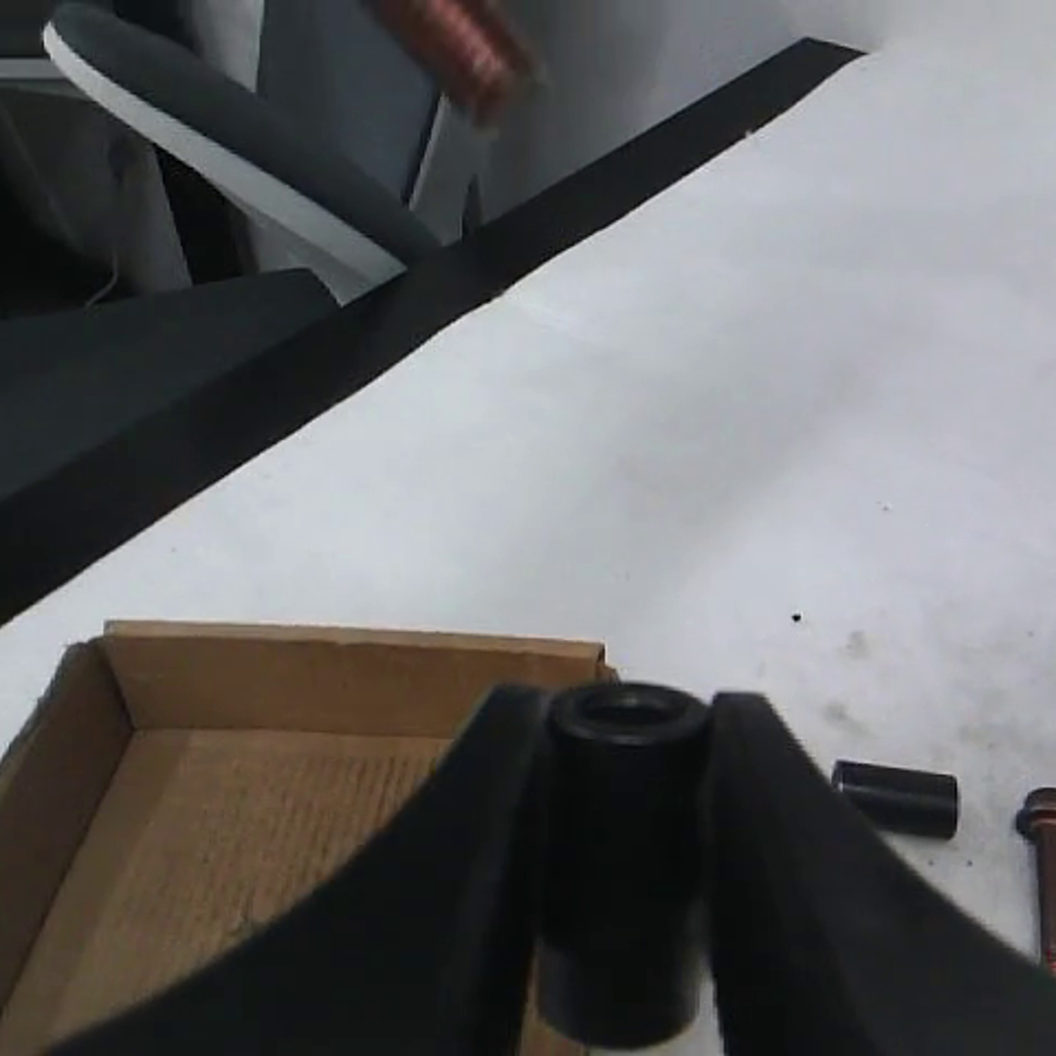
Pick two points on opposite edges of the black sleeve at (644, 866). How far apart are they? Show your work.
True span ≈ 1.6 cm
Opposite edges: (545, 862), (703, 869)
Apparent span = sqrt((703 - 545)^2 + (869 - 862)^2) = 158 px
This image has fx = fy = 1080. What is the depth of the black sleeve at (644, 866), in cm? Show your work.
Distance = focal length * true span / apparent span = 1080 * 1.6 / 158 = 10.9 cm
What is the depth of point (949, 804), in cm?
29.8
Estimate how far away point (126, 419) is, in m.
0.859
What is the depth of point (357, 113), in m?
0.702
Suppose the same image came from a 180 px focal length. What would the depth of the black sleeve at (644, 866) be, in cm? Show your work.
Distance = focal length * true span / apparent span = 180 * 1.6 / 158 = 1.8 cm
